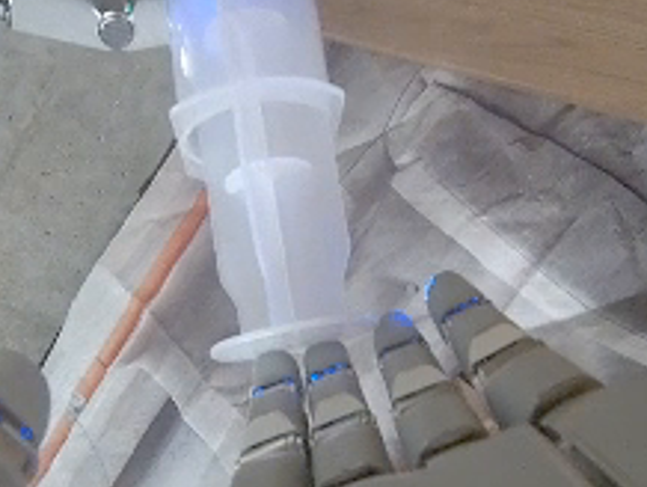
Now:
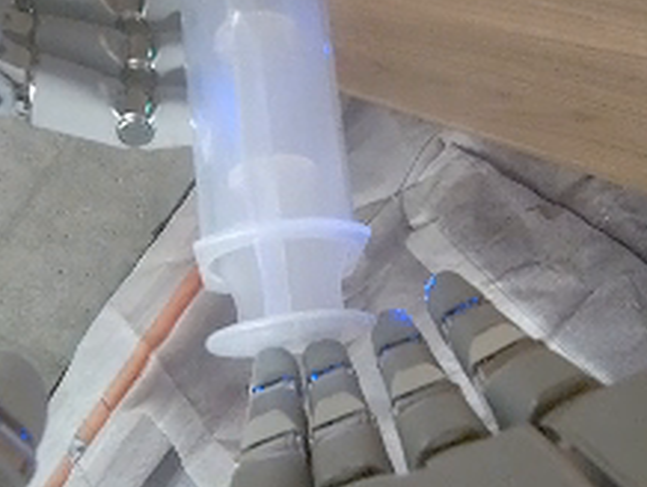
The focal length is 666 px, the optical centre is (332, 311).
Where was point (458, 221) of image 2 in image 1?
[442, 158]
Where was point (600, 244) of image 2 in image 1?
[583, 173]
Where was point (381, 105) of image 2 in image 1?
[362, 48]
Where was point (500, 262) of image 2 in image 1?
[484, 196]
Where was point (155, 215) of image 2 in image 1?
[140, 173]
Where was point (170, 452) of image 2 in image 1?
[168, 403]
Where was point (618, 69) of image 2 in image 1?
out of view
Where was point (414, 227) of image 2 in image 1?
[399, 167]
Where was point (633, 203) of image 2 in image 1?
[613, 129]
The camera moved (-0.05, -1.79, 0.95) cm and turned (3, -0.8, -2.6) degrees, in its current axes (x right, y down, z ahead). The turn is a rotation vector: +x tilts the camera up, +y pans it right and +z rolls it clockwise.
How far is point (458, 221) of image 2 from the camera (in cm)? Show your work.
Match in image 1: (442, 158)
Lens distortion: small, but non-square pixels can throw off triangulation
Estimated depth ≈ 64.2 cm
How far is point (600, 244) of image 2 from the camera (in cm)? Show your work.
Match in image 1: (583, 173)
Lens distortion: small, but non-square pixels can throw off triangulation
Estimated depth ≈ 55.2 cm
